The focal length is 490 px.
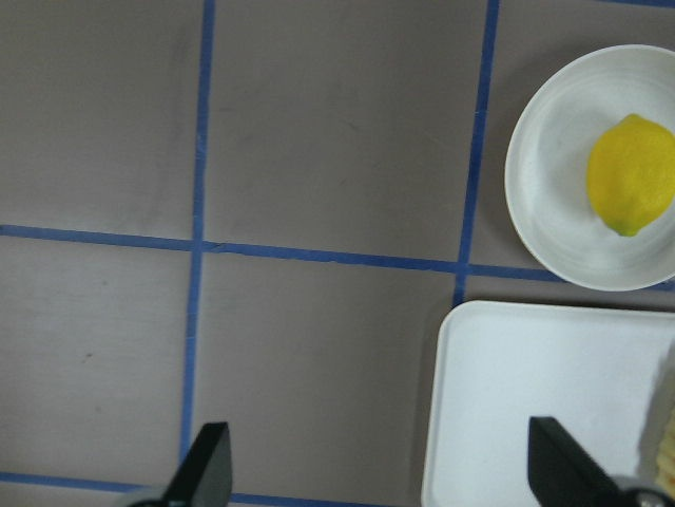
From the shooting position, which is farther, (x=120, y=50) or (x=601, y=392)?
(x=601, y=392)

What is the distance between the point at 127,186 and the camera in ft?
1.420

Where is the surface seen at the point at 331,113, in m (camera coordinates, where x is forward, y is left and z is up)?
(0.423, 0.007, 0.121)

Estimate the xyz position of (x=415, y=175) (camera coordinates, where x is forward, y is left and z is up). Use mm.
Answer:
(430, -66, 68)

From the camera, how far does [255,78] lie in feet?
1.377

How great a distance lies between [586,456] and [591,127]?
374mm

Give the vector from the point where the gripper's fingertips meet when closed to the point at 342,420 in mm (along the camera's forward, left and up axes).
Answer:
(301, 9, -99)

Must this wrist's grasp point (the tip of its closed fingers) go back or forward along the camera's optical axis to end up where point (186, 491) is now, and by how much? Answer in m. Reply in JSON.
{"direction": "back", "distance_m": 0.049}

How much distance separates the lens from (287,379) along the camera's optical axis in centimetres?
45.6

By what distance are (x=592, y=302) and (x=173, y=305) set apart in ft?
1.249

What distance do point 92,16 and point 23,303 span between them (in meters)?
0.262

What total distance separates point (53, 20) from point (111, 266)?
0.706 ft

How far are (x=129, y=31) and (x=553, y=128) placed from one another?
371 mm

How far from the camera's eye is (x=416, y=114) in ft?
1.388

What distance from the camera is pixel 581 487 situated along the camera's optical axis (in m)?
0.113

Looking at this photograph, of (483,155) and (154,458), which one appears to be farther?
(154,458)

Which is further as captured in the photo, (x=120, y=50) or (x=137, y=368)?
(x=137, y=368)

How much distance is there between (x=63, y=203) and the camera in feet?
1.428

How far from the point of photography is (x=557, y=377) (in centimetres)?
45.2

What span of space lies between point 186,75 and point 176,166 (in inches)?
3.05

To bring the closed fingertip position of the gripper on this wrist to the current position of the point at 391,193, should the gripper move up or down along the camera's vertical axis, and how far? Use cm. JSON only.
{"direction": "up", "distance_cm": 11.0}

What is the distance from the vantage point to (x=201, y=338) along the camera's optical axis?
0.451 meters

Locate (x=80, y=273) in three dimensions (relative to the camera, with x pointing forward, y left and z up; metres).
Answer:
(0.444, 0.235, -0.018)

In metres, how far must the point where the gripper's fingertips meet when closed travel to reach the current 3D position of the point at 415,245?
0.291

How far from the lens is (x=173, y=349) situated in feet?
1.485
